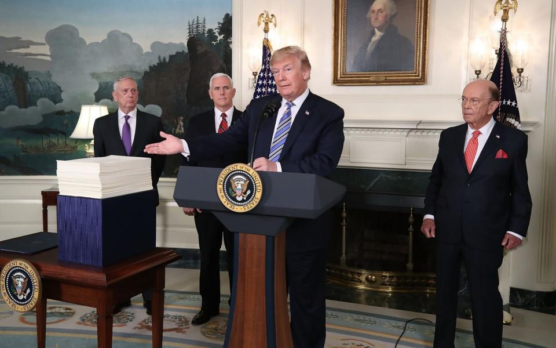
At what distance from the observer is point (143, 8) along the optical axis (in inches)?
219

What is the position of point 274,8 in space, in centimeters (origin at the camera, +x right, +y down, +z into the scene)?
(-3, -168, 513)

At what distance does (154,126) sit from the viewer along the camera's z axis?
12.6 feet

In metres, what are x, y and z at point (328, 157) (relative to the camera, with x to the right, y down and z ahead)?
(0.24, -0.08, 2.42)

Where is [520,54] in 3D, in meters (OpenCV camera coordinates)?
(2.05, -1.00, 4.24)

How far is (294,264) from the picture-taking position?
2641 mm

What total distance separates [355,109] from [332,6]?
1.04 meters

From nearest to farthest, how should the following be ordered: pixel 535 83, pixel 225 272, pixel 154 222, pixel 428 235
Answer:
pixel 154 222 < pixel 428 235 < pixel 535 83 < pixel 225 272

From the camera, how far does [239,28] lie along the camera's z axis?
17.3 feet

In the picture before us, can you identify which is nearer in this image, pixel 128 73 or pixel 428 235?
pixel 428 235

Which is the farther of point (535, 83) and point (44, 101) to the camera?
point (44, 101)

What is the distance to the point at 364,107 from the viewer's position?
192 inches

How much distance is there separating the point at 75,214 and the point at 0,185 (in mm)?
4185

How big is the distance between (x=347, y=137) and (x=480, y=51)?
1413 mm

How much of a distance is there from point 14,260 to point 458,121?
147 inches

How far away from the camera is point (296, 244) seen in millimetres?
2615

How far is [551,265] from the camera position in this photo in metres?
4.42

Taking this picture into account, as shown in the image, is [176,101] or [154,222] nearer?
[154,222]

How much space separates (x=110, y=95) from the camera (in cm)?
568

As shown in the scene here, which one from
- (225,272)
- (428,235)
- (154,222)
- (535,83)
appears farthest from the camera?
(225,272)

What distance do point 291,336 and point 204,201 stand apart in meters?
0.76

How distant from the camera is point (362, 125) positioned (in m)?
4.77

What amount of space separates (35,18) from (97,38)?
2.40ft
